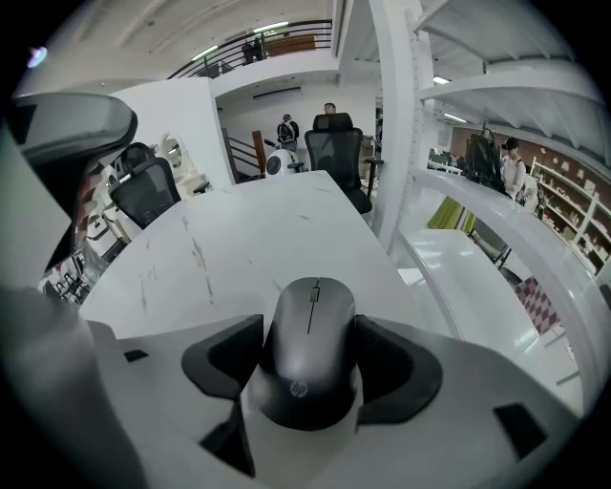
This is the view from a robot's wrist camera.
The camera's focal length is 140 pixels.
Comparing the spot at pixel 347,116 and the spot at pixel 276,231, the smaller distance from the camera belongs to the spot at pixel 276,231.
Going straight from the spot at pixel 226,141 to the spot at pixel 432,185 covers 91.9 in.
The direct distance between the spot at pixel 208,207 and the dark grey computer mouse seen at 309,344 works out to 17.7 in.
